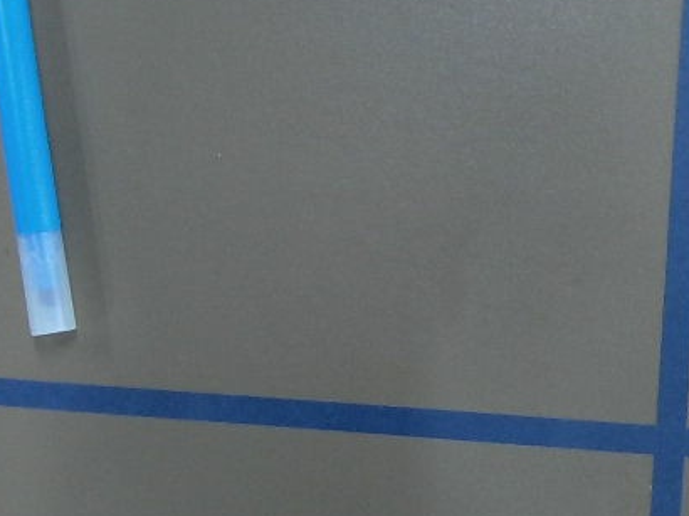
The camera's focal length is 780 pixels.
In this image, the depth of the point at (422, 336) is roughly 26.9 cm.
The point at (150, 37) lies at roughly 27.5 cm from the camera.
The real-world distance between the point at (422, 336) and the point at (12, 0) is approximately 18.4 cm.
